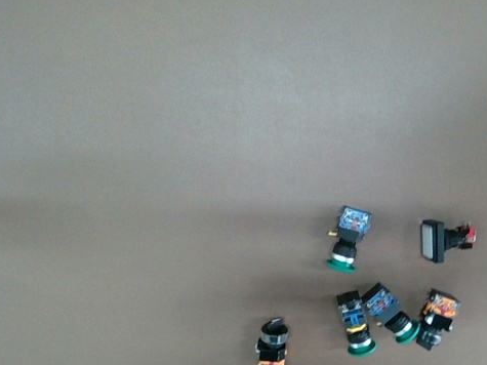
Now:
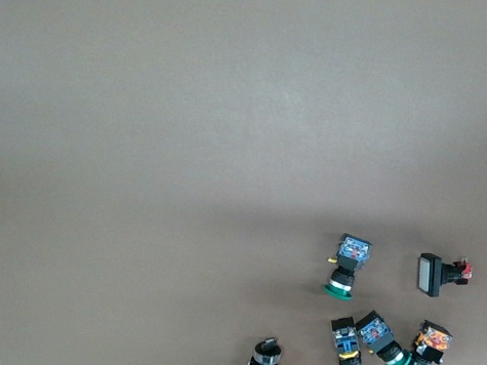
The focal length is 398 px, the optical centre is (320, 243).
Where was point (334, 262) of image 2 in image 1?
[335, 236]
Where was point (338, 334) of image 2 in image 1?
[345, 308]
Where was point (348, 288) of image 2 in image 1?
[350, 260]
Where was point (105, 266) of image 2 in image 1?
[103, 257]
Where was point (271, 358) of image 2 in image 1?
[278, 337]
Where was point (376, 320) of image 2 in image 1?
[382, 291]
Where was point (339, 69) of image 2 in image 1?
[325, 35]
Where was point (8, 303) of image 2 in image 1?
[10, 302]
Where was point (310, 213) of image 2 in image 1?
[306, 187]
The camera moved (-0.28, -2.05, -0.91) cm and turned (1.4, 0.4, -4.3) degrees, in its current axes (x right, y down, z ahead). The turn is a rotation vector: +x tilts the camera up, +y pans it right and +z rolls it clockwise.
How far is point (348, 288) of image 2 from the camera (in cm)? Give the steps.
In image 1: (350, 260)
Lens distortion: small
With the camera's turn undone = (350, 260) rotated by (-1.4, -0.4, 4.3) degrees = (346, 272)
Disparity in y = 272 - 288 = -16 px
Pixels from centre = 272 - 243 = 29 px
Depth = (focal length * move down - pixels from centre * move ahead) / disparity = (398 * (-2.05) - 29 * (-0.91)) / (-16) = (-815.9 - (-26.39)) / (-16) = -789.51 / (-16) = 49.3 cm
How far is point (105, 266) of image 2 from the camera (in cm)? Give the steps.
In image 1: (103, 257)
Lens distortion: small
With the camera's turn undone = (103, 257) rotated by (-1.4, -0.4, 4.3) degrees = (98, 250)
Disparity in y = 250 - 266 = -16 px
Pixels from centre = 250 - 243 = 7 px
Depth = (focal length * move down - pixels from centre * move ahead) / disparity = (398 * (-2.05) - 7 * (-0.91)) / (-16) = (-815.9 - (-6.37)) / (-16) = -809.53 / (-16) = 50.6 cm
